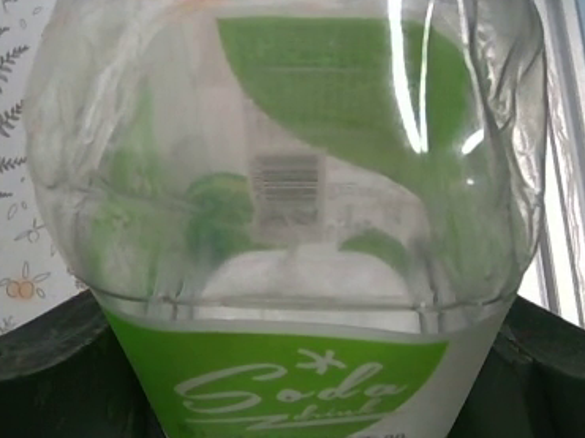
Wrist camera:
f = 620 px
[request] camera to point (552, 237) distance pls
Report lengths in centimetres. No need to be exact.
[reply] 36 centimetres
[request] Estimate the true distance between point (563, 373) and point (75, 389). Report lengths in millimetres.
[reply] 53 millimetres
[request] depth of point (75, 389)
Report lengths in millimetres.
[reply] 73 millimetres
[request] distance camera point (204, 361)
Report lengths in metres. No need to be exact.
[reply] 0.08 metres
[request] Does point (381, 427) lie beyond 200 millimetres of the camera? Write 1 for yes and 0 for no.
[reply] 0
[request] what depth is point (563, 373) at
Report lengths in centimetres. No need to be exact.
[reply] 6 centimetres
